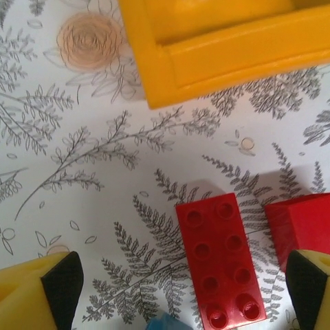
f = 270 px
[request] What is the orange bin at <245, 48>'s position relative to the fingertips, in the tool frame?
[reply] Right: 3.0 centimeters, up: 6.7 centimeters, forward: 6.9 centimeters
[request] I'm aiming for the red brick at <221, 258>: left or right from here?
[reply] Right
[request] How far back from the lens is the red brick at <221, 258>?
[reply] 13.1 centimeters
